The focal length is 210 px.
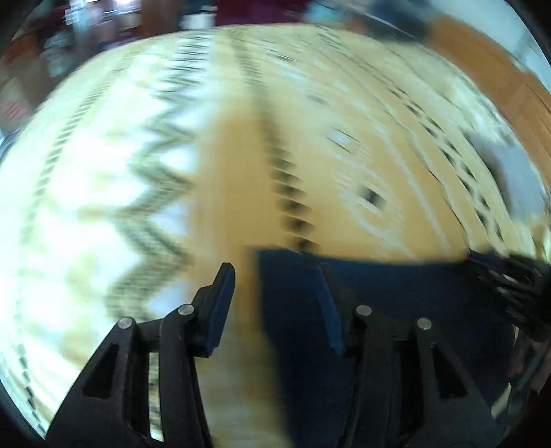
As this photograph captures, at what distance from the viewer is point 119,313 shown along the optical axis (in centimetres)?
11.3

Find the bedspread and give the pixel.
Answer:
(223, 172)

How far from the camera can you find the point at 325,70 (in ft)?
1.107

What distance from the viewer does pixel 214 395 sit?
10.0cm

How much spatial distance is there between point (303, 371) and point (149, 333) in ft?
0.328

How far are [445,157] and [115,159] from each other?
454 mm

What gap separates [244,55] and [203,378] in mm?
495

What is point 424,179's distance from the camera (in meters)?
0.205

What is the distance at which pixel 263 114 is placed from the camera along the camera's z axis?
0.226 metres

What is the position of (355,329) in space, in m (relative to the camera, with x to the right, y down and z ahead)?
(0.032, 0.042, 0.070)

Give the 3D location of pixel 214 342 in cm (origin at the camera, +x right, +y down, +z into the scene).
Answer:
(-2.3, 4.9, 7.3)

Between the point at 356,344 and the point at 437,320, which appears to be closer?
the point at 356,344

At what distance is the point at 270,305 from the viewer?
13.4 cm

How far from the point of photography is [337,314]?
0.253ft

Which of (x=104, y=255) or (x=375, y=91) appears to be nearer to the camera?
(x=104, y=255)

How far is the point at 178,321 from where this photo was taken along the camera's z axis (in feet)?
0.225

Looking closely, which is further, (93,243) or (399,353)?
(93,243)

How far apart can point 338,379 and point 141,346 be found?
12.3cm

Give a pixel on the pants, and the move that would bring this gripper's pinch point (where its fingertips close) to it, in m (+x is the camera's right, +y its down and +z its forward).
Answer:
(396,299), offset (0.100, 0.028, 0.009)
